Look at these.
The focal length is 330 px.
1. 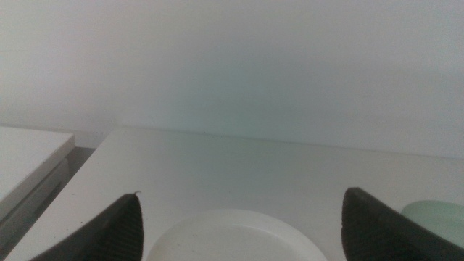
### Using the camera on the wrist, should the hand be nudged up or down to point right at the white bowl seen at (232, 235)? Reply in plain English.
Aiming the end effector at the white bowl seen at (232, 235) requires, in the camera image, a move down.

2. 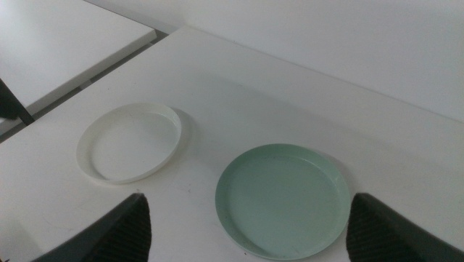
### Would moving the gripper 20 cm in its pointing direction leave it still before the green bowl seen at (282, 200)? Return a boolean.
True

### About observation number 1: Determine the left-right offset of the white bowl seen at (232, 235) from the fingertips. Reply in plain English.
The side-to-side move that centers the gripper on the white bowl seen at (232, 235) is 0.3 cm left.

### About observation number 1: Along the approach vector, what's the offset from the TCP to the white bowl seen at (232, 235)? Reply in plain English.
The forward offset of the white bowl seen at (232, 235) from the gripper's fingertips along the gripper's axis is 22.5 cm.

